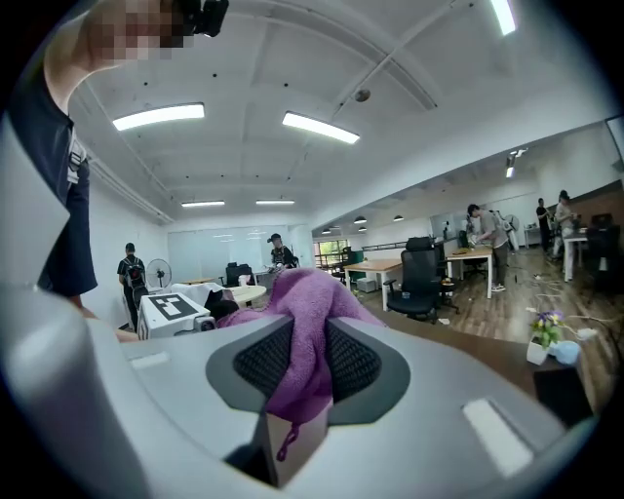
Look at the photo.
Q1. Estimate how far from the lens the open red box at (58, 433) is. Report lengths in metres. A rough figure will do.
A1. Not in this picture.

Q2. What's the z-distance of the surface at (213, 160) from the camera, in metres? A rough figure will do.
A2. 3.0

Q3. Where in the image do you see the purple cloth, and how far from the camera (in metres)?
A3. (304, 310), 0.1 m

Q4. From the camera, how far is the surface at (297, 118), in metres? A rough figure will do.
A4. 1.5

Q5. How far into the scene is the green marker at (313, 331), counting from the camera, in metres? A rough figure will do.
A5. Not in the image.

